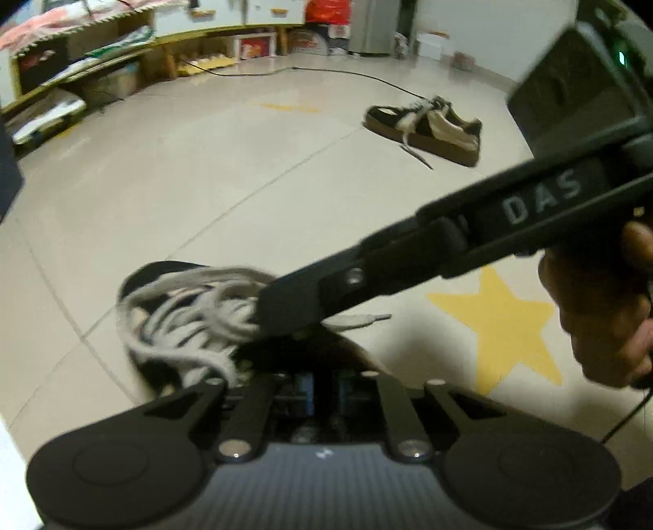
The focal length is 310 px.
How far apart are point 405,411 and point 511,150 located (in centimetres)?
85.0

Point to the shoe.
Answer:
(163, 285)

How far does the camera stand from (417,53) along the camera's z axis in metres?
2.575

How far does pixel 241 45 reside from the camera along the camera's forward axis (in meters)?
1.097

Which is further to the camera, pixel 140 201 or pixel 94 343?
pixel 140 201

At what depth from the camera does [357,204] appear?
376mm

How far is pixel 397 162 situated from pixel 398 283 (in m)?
0.461

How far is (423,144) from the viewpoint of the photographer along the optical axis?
507 millimetres

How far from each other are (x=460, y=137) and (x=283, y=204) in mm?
358

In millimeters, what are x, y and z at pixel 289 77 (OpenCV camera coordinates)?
(-122, -744, 889)

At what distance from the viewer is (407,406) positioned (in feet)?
0.266

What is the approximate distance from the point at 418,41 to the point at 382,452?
12.848 ft

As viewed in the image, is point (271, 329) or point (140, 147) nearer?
point (271, 329)

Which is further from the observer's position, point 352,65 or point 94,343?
point 352,65

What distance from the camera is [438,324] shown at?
0.264 meters

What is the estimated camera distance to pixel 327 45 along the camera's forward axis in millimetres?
1424

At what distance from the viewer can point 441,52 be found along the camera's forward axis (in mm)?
2490

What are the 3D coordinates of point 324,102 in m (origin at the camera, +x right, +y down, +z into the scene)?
(0.002, -0.478, 0.681)
